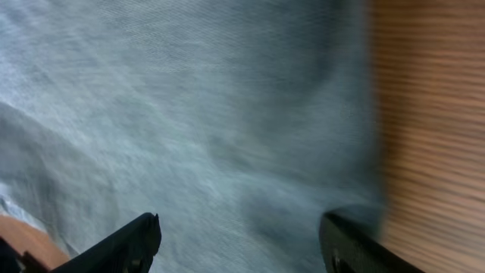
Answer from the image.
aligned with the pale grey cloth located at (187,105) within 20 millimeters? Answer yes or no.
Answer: no
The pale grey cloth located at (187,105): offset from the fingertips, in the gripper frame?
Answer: 25 millimeters to the left; 35 millimeters up; 42 millimeters forward
